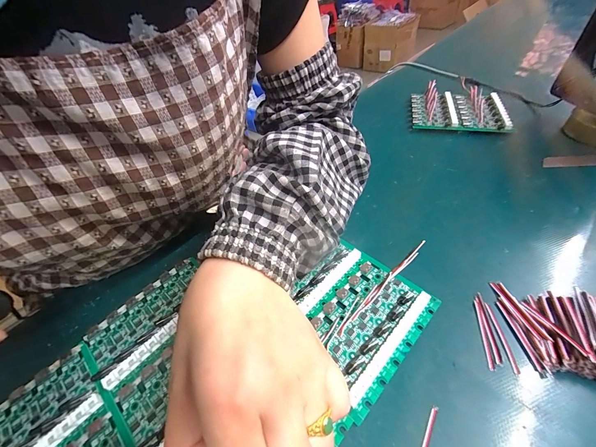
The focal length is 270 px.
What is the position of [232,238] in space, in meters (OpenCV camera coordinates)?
(-0.042, 0.010, 0.172)

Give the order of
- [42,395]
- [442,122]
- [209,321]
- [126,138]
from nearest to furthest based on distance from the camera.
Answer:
[209,321] → [126,138] → [42,395] → [442,122]

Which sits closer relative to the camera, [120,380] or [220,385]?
[220,385]

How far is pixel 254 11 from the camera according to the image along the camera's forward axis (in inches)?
7.45

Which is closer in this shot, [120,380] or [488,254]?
[120,380]

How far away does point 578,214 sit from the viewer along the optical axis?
253 mm

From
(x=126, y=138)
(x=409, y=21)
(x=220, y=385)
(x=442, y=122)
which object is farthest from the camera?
(x=409, y=21)

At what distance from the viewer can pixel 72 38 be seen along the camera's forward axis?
0.459 ft

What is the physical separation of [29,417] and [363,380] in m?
0.222

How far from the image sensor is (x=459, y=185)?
30.7cm

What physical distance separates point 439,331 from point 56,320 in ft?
1.014

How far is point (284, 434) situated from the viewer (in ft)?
0.389

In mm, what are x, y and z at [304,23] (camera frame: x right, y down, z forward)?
(6, -168, 226)

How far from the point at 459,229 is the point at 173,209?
26.1 cm

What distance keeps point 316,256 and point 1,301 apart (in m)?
0.231

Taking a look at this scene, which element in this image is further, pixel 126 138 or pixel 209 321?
pixel 126 138

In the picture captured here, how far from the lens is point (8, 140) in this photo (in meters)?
0.137

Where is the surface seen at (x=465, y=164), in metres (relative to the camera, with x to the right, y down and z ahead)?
(0.208, -0.074, 0.334)

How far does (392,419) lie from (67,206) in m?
0.231

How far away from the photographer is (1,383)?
19.4 centimetres

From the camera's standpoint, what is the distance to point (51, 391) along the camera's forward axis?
188 millimetres

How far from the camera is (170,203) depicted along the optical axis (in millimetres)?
200

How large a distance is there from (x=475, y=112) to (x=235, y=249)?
390mm
